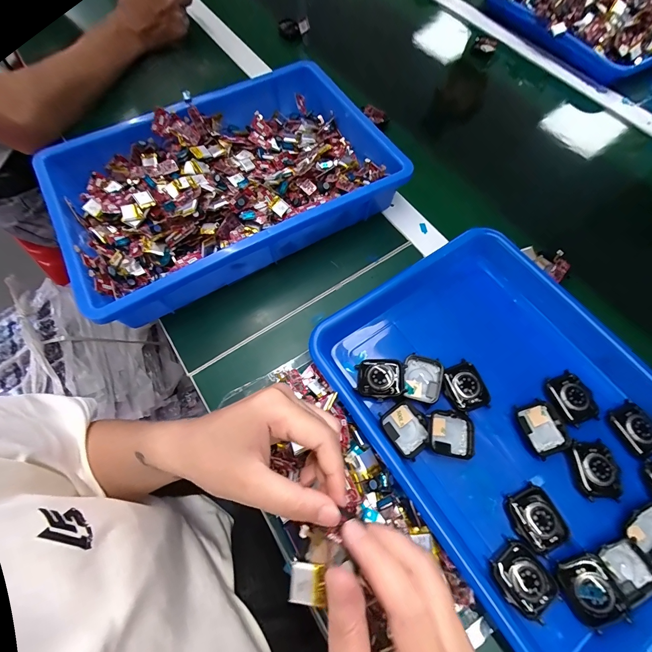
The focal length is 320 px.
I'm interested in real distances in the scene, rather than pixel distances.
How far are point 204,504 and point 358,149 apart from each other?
49.2 centimetres

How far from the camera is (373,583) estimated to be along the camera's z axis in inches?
6.01

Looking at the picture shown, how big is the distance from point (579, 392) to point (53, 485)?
0.439 metres

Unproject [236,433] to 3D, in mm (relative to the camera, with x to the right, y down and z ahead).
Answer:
(-55, 65, 196)

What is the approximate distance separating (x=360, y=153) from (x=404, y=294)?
0.694ft

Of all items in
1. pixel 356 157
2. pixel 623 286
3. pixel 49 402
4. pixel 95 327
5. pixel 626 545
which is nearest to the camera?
pixel 626 545

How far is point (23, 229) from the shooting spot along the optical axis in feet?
2.419

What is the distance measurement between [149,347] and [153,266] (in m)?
0.539

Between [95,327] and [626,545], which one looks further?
[95,327]

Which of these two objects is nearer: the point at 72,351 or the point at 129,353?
the point at 72,351

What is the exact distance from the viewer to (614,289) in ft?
2.918

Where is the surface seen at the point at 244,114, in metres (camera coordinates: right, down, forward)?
(-0.115, -0.298, 0.455)

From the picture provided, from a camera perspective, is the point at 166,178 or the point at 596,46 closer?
the point at 166,178

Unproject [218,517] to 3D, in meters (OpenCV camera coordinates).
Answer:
(-0.128, 0.228, 0.383)

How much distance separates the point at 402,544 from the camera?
180 millimetres

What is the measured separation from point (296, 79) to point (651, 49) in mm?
621

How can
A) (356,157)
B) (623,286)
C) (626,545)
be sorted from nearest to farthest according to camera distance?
(626,545)
(356,157)
(623,286)

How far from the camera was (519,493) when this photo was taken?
0.878ft

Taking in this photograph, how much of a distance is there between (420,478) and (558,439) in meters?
0.127

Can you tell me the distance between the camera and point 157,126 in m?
0.416

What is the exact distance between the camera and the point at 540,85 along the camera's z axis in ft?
2.015

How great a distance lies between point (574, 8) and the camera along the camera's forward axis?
0.550 m

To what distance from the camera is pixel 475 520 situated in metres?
0.266
